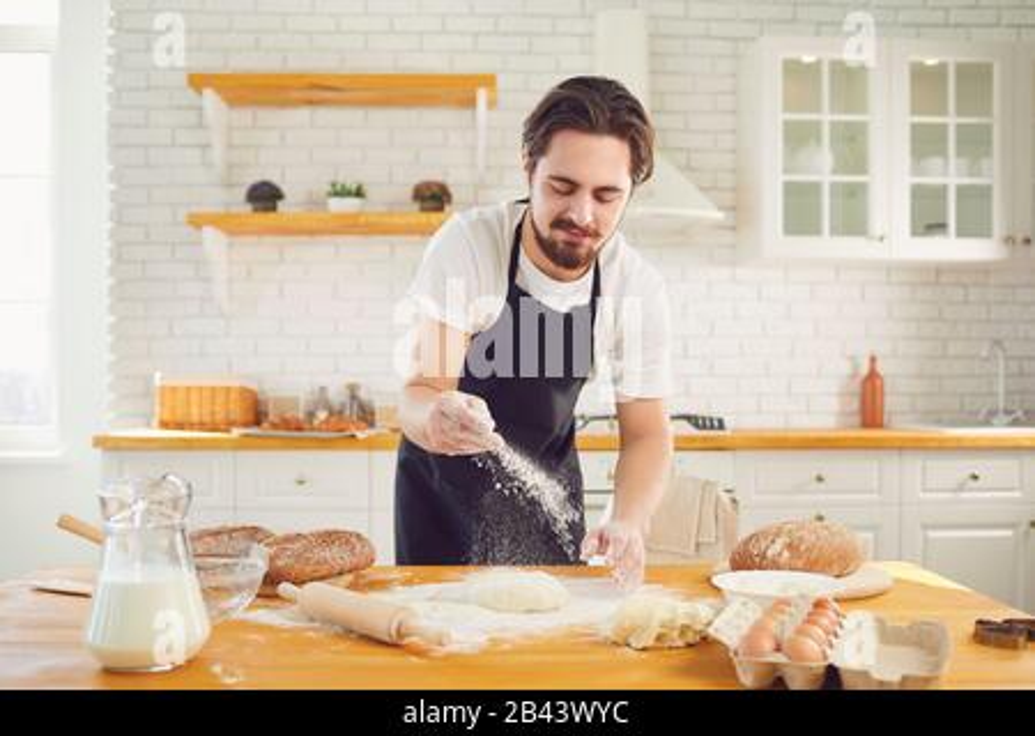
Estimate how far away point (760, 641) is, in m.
1.43
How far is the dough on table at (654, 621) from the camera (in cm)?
163.7
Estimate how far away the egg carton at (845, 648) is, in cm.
149.1
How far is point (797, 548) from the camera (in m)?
2.09
